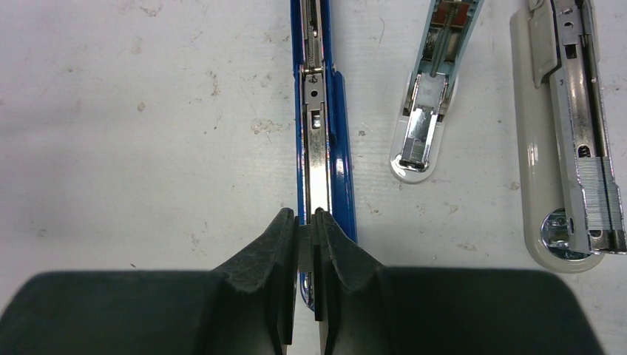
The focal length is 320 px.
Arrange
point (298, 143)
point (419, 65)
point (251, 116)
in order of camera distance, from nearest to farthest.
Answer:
point (419, 65) → point (298, 143) → point (251, 116)

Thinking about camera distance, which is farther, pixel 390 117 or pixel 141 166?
pixel 141 166

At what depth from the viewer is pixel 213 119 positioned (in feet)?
0.749

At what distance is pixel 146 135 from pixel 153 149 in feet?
0.041

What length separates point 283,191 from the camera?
213 mm

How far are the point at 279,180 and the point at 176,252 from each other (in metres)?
0.089

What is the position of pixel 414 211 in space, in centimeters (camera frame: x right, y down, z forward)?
(6.3, 2.1, 19.5)

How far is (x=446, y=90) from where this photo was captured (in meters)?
0.177

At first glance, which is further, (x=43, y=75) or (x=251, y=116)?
(x=43, y=75)

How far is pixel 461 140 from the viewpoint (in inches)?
7.65

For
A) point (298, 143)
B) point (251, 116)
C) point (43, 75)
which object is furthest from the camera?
point (43, 75)

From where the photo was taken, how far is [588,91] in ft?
0.523

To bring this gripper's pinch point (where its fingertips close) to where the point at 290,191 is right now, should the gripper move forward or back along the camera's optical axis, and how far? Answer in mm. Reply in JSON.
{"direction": "forward", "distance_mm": 63}

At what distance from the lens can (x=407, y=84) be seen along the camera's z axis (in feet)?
0.667

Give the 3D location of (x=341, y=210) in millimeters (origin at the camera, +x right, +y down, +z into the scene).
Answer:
(18, 20, 193)

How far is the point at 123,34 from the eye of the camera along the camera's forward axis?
25.1 cm

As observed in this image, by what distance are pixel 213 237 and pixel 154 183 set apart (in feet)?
0.201

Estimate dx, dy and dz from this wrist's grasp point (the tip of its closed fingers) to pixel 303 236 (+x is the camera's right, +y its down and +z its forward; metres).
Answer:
(-0.001, 0.010, 0.007)

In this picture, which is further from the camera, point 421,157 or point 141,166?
point 141,166

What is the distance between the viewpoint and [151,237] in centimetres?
22.9

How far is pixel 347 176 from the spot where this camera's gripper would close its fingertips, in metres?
0.059

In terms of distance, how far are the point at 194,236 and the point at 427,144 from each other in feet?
0.537

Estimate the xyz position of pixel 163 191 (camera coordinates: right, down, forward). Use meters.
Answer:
(-0.106, 0.011, 0.231)

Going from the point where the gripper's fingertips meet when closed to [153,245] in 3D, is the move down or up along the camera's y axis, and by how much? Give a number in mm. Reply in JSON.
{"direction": "down", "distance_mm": 31}

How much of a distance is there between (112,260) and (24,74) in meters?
0.180

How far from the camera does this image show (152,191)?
232 millimetres

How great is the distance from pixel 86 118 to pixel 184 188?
0.345ft
